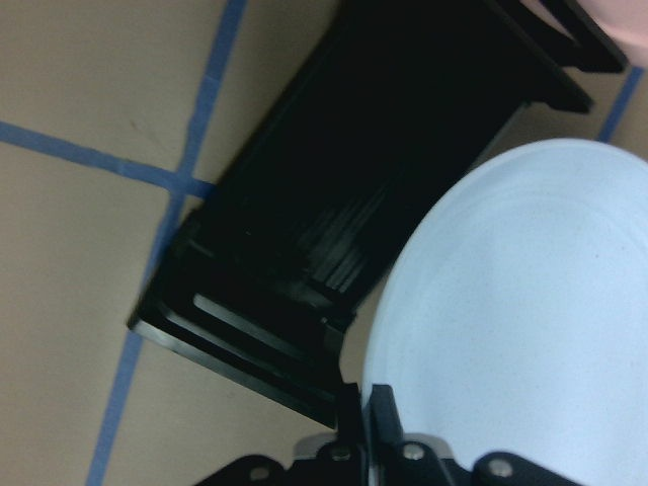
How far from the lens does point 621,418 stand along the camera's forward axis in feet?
0.729

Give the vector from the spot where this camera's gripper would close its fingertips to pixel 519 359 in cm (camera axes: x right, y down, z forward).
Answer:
(7.4, -0.6, 5.1)

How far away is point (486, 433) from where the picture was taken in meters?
0.208

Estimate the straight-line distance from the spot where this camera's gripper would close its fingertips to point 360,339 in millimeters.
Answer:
154

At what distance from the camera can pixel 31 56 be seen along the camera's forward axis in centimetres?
22.3

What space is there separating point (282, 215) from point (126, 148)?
8.8cm

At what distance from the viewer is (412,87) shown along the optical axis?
244 millimetres

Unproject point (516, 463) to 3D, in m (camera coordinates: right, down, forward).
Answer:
(0.043, 0.049, 0.105)

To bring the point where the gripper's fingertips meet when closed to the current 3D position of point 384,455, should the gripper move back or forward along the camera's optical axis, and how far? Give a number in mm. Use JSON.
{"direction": "back", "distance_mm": 43}

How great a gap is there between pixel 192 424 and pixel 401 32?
0.266m

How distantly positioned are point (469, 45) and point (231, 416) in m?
0.264

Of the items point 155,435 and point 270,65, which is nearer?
point 270,65

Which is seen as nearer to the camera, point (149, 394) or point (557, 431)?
point (557, 431)

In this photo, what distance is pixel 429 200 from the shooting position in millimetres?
265

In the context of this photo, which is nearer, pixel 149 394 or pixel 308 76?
pixel 308 76

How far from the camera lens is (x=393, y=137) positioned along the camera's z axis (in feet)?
0.821

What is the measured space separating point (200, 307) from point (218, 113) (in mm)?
100

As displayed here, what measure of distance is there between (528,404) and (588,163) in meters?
0.109

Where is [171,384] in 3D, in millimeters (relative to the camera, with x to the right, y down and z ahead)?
(-97, 87, 295)

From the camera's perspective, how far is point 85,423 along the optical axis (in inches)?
11.49

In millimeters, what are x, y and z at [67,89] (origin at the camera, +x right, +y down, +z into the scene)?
(-127, -76, 230)

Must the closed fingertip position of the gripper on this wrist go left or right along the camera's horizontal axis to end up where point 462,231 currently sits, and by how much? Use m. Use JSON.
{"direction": "right", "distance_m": 0.044}

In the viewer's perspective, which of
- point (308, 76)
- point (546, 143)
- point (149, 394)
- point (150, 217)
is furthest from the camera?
point (149, 394)

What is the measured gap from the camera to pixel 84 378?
0.281 m

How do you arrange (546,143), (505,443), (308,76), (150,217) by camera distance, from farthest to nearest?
(150,217) > (308,76) > (505,443) > (546,143)

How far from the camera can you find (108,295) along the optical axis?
0.877 ft

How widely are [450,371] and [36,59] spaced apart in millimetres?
241
